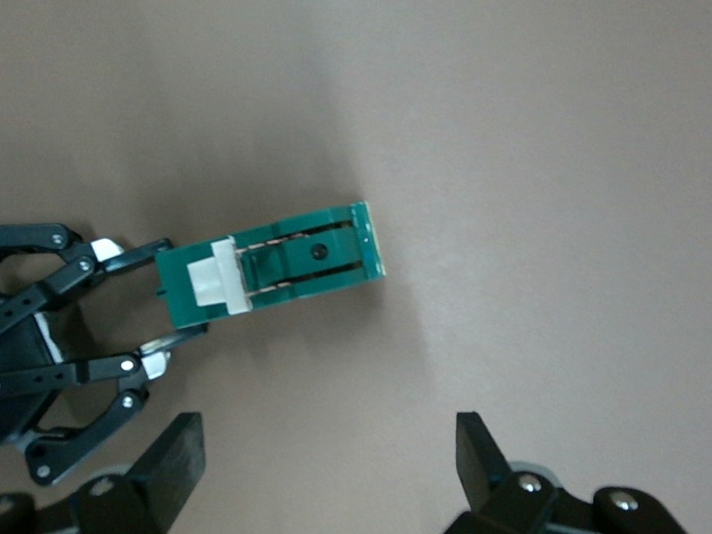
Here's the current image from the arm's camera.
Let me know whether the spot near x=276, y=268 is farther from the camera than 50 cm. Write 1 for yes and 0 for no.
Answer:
0
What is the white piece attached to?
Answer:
The green object
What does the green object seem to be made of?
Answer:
Plastic
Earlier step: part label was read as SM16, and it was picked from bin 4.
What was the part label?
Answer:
SM16
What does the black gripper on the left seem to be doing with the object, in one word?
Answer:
Holding
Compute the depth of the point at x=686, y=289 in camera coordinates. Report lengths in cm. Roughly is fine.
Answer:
26 cm
